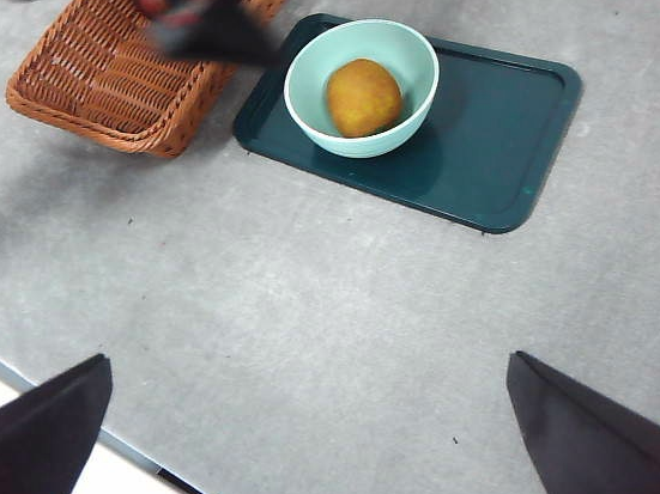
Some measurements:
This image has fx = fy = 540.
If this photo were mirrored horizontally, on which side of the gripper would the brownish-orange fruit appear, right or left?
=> Left
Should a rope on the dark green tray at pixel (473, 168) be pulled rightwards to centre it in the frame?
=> No
